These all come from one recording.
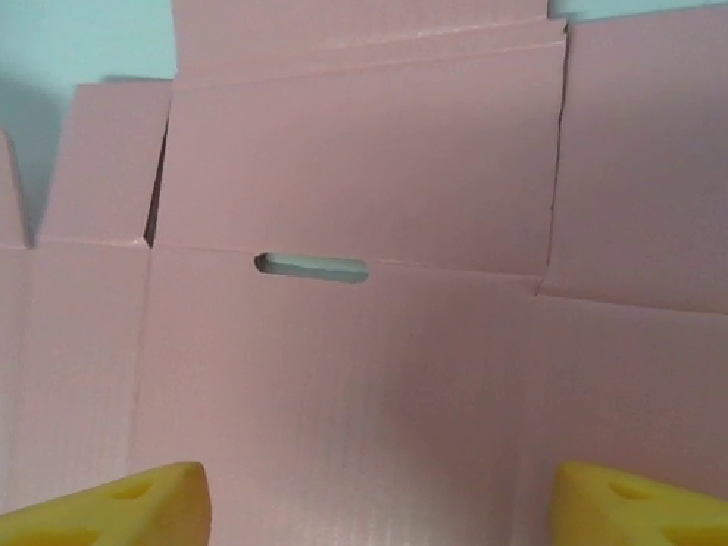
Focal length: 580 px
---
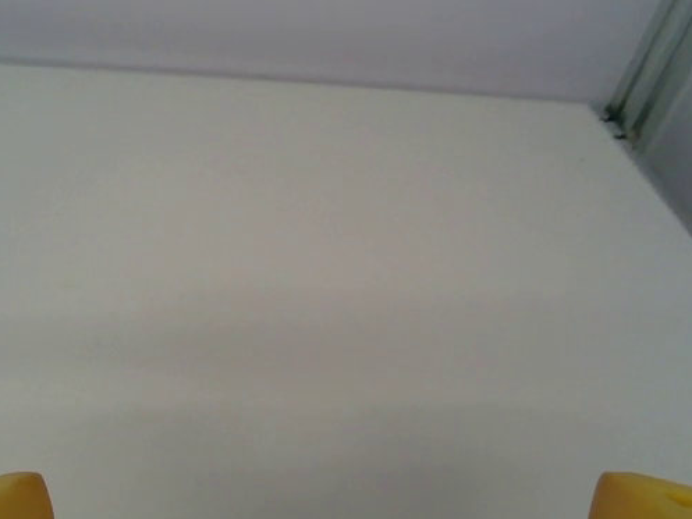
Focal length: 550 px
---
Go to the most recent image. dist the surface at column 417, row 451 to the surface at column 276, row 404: 2.4 inches
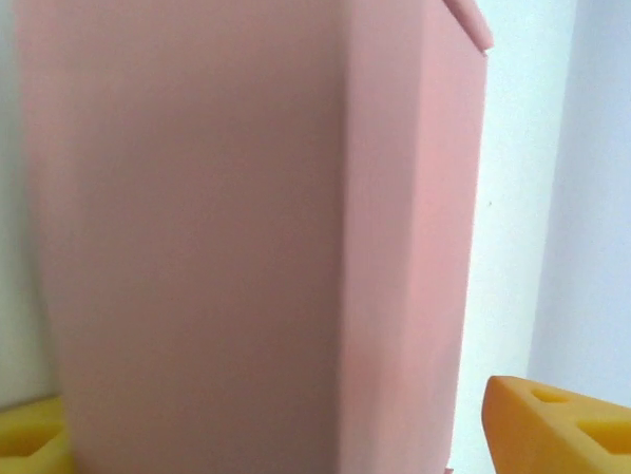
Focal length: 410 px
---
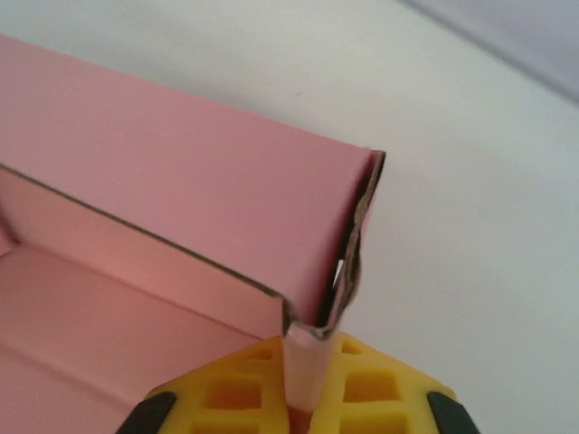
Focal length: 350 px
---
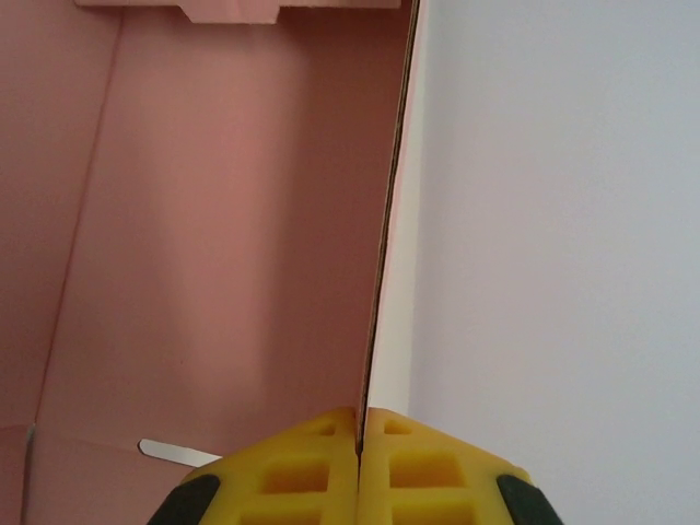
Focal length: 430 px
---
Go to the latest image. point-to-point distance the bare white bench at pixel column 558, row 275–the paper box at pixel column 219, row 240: 19.2 inches
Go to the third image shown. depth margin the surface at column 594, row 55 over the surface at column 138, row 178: 12.5 inches
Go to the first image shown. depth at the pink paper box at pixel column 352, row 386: 4.4 inches
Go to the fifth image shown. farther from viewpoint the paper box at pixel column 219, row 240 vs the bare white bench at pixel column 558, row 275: the bare white bench
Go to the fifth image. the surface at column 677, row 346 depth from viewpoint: 18.6 inches
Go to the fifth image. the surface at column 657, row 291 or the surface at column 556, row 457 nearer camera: the surface at column 657, row 291
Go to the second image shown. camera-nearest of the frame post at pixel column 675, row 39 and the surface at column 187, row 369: the surface at column 187, row 369
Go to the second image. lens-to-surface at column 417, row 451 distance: 8.4 inches
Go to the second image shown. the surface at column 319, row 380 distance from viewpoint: 9.2 inches
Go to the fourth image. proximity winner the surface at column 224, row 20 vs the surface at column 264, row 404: the surface at column 264, row 404
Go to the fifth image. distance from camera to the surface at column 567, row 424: 21.3 inches
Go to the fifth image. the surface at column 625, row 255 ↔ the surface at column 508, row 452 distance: 12.0 inches
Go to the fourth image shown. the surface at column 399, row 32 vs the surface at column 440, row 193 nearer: the surface at column 440, row 193
